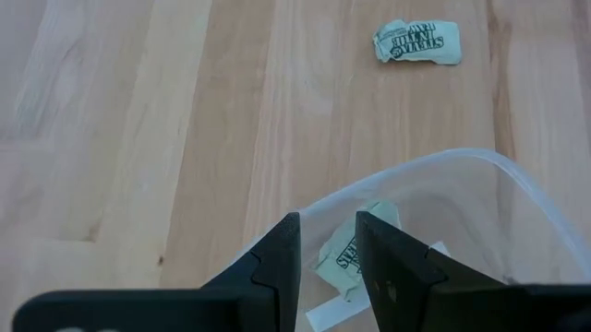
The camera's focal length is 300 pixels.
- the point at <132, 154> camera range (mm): 198
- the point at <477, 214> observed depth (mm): 162
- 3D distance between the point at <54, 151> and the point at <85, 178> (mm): 35
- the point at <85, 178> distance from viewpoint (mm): 198
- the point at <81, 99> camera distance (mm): 215
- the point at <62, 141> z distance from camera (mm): 208
